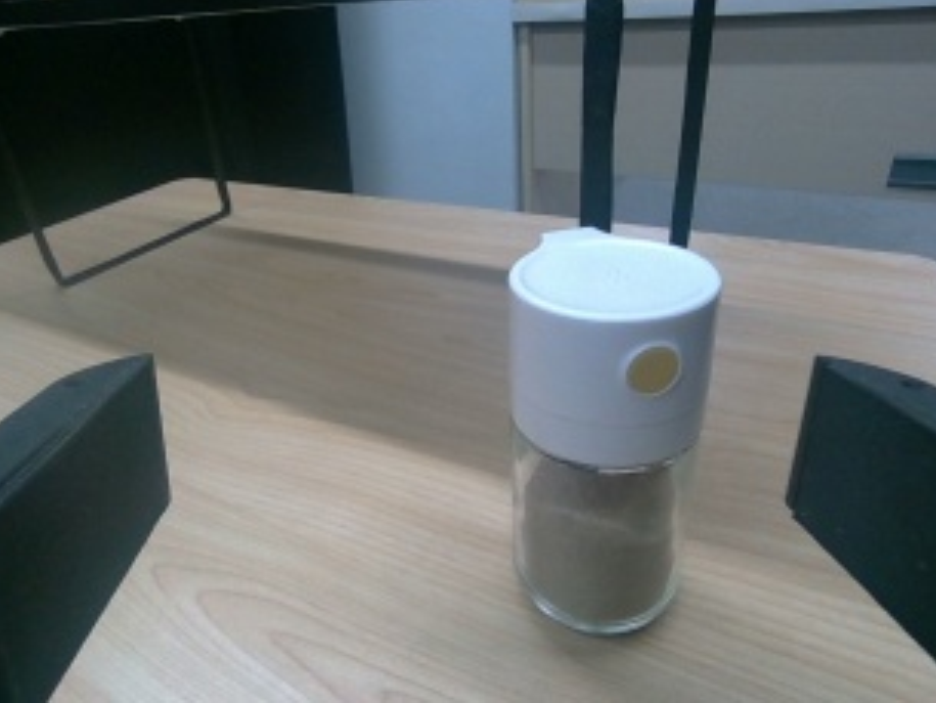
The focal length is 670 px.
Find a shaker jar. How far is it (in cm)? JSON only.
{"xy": [609, 434], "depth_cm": 22.8}
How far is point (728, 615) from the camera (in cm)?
29.3
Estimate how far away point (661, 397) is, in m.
0.22
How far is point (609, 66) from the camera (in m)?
0.30
